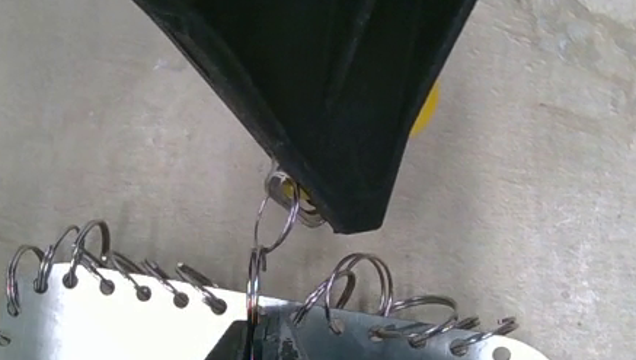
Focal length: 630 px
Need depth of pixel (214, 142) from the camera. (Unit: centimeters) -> Around 20 centimeters.
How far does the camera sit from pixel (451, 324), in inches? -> It's 7 inches away.
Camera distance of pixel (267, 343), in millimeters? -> Pixel (267, 343) sits about 126 millimeters away.
